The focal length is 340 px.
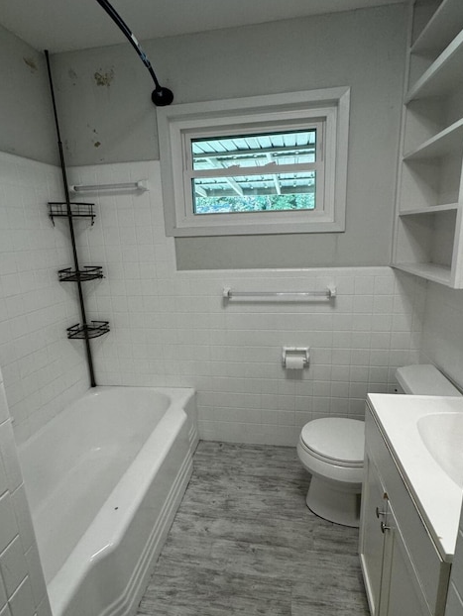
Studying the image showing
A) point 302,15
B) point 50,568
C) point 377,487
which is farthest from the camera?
point 302,15

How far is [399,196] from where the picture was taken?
5.94ft

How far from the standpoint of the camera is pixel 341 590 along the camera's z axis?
1372mm

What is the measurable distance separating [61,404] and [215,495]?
1.07m

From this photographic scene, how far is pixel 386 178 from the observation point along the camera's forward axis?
1.84m

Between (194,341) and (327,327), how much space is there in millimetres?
838

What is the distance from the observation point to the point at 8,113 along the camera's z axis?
1732 mm

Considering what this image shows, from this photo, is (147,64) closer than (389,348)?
Yes

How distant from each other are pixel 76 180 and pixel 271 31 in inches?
54.0

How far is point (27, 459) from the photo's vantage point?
172cm

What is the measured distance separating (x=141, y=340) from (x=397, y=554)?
1.76 metres

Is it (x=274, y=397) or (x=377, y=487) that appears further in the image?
(x=274, y=397)

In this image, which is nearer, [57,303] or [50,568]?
[50,568]

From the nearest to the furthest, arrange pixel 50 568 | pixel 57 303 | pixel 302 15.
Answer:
pixel 50 568 → pixel 302 15 → pixel 57 303

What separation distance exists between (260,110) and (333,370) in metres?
1.56

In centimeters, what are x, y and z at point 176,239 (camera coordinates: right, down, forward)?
(-34, -42, 210)

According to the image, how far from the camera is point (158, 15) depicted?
5.55ft

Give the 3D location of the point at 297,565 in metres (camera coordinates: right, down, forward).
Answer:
(0.29, 1.13, 1.48)

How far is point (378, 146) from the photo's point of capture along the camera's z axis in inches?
71.6

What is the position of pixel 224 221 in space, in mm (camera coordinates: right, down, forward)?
(-42, -519, 2043)

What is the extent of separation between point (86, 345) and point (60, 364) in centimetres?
26

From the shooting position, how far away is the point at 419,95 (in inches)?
64.3

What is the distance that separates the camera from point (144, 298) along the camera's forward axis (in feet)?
7.21
